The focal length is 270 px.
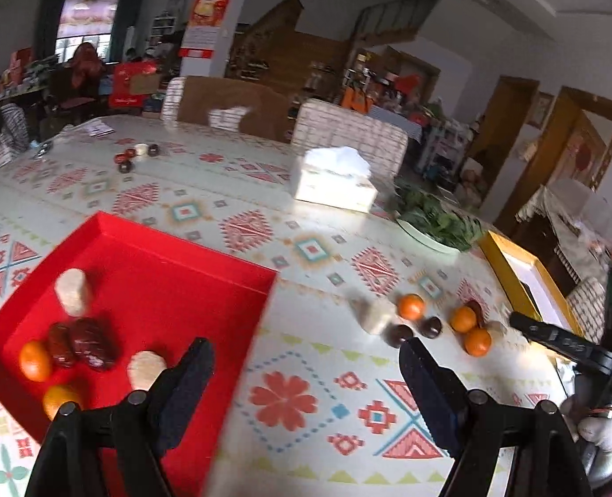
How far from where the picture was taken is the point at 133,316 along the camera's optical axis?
0.207 metres

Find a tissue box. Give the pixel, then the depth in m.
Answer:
(334,181), 0.443 m

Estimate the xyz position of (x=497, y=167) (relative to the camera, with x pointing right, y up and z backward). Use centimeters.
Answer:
(232.8, 103.4, -262.7)

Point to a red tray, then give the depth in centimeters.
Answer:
[202,277], 26.8 centimeters

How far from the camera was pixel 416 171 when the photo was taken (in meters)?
3.781

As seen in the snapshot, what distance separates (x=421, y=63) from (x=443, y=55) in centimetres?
46.4

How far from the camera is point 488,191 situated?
9.017ft

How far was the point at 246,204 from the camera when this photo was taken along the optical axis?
411 mm

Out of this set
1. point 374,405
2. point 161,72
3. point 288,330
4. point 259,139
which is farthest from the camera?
point 161,72

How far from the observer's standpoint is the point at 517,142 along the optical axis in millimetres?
2249

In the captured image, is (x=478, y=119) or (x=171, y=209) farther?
(x=478, y=119)

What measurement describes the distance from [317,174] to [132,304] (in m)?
0.332

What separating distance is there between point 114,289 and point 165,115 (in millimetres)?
880

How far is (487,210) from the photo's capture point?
2688 millimetres

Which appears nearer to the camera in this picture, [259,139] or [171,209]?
[171,209]

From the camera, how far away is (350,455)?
16.7 centimetres

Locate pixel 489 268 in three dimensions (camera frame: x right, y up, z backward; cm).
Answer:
(39.9, -3.6, -49.5)

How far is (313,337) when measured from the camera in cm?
25.4

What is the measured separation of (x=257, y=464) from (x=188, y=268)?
7.97 inches
